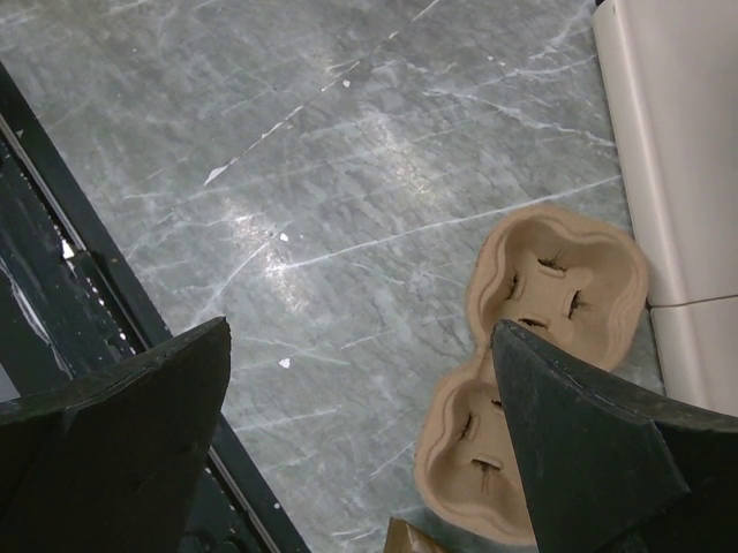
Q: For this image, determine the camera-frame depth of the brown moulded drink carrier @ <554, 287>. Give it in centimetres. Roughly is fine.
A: 33
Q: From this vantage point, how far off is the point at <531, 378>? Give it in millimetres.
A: 113
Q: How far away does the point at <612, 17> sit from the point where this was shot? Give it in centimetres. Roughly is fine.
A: 33
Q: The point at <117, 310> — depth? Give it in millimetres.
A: 413
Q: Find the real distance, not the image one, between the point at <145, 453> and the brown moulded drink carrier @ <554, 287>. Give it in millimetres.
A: 294
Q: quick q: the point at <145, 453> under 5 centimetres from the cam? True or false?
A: false
